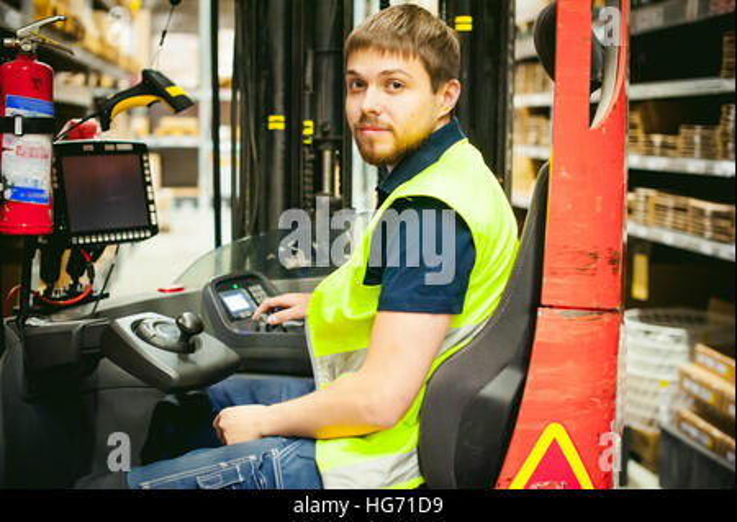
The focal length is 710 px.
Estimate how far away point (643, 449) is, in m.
3.451
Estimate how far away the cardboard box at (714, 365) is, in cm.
296.4
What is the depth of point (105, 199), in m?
1.571
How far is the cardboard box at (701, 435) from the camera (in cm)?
296.3
